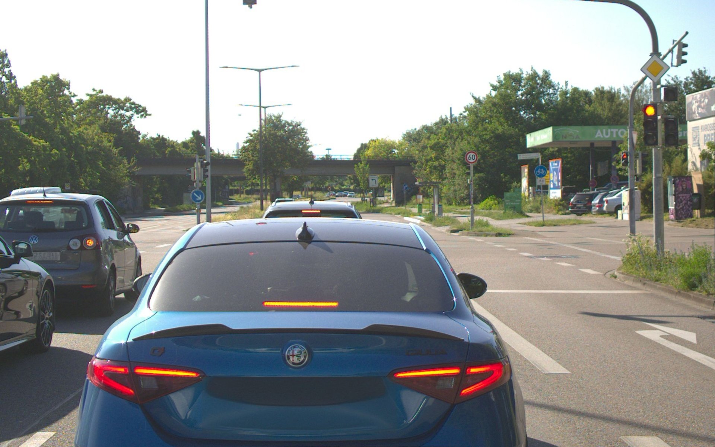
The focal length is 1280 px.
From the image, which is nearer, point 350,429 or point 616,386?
point 350,429

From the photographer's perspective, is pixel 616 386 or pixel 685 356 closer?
pixel 616 386

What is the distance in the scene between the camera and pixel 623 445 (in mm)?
8129

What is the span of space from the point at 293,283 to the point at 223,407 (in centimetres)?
51

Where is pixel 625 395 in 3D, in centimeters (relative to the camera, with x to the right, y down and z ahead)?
(217, 141, 1025)

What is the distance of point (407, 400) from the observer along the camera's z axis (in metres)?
4.65

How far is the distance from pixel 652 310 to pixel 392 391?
1397 cm

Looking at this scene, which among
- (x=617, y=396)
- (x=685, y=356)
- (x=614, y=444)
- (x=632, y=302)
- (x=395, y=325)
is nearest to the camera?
(x=395, y=325)

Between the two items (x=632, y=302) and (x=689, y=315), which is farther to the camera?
(x=632, y=302)

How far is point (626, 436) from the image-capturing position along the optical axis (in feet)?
27.2

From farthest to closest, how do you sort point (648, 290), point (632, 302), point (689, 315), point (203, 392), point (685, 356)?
point (648, 290) > point (632, 302) > point (689, 315) > point (685, 356) > point (203, 392)

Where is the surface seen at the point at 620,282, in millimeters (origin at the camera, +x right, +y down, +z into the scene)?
(4821, 1155, 23195)

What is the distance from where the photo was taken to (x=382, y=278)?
509 cm

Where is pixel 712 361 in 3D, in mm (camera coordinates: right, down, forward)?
(3480, 1376, 12438)

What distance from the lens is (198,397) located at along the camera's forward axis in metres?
4.68

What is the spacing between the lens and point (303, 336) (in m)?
4.66

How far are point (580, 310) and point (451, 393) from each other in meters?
13.6

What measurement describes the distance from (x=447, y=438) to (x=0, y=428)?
15.5ft

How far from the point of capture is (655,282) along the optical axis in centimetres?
2215

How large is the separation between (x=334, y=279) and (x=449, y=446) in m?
0.74

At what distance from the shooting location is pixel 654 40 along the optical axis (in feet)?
79.7

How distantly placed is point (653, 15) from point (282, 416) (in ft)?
70.3

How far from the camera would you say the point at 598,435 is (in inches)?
329
